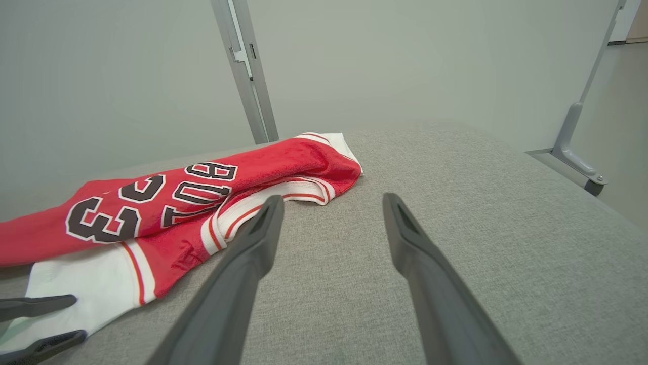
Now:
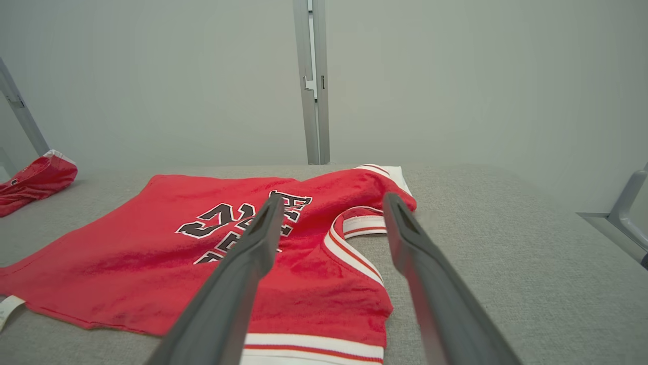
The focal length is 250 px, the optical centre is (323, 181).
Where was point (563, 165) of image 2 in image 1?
[506, 108]
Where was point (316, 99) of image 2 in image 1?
[251, 77]
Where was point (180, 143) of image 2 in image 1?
[105, 145]
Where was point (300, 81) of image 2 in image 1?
[227, 54]
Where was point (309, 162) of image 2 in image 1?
[257, 143]
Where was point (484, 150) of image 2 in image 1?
[432, 103]
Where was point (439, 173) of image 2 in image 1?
[387, 132]
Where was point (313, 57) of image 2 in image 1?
[237, 23]
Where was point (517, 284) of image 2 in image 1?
[472, 235]
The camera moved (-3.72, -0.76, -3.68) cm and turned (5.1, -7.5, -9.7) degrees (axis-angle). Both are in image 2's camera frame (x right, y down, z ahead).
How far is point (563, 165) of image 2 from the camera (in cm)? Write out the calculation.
Same point in image 1: (506, 108)
Lens distortion: too large to triangulate
Depth by eye ≈ 74.3 cm
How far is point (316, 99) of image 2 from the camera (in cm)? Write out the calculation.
Same point in image 1: (251, 77)
Lens distortion: small
Without the rotation = (251, 77) rotated by (-5.1, 7.5, 9.7) degrees = (302, 97)
Parallax in x = 302 − 316 = -14 px
Pixels from centre = 302 − 323 = -21 px
Depth = (focal length × move right − pixels from centre × move ahead) ÷ parallax = (250 × (-3.72) − (-21) × (-3.68)) ÷ (-14) = (-930 − 77.28) ÷ (-14) = -1007.28 ÷ (-14) = 71.9 cm
